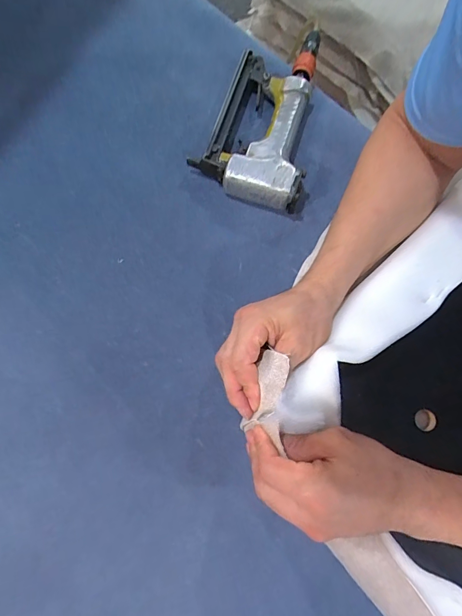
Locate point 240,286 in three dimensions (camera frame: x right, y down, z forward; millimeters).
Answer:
(11, -26, 425)

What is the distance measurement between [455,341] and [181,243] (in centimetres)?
40.0

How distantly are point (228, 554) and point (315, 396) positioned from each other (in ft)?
0.651

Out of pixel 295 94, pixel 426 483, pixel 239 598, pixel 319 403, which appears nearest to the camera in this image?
pixel 426 483

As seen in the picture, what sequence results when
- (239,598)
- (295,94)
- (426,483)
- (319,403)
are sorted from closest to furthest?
1. (426,483)
2. (319,403)
3. (239,598)
4. (295,94)

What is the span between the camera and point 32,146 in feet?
1.479

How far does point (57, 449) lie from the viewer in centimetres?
38.0

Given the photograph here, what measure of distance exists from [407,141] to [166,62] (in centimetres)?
33.8

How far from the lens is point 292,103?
1.460ft

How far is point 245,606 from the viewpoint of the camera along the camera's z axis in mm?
359

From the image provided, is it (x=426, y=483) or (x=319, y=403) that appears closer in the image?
(x=426, y=483)

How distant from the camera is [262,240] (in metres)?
0.438

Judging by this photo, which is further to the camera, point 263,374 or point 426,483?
point 263,374

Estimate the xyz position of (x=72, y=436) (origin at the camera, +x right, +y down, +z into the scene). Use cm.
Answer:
(-17.1, 13.8, 38.3)

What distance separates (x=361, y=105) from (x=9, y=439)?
48.87 inches

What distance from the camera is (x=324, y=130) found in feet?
1.540

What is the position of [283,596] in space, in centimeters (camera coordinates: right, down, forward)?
(5.3, 29.1, 36.0)

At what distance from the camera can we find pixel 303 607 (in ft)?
1.180

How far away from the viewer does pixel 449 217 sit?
14.94 inches

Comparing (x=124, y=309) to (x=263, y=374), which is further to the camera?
(x=124, y=309)

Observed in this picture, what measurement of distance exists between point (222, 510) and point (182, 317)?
0.212 meters

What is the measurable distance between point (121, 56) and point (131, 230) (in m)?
0.276

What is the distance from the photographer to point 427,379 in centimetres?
49.9
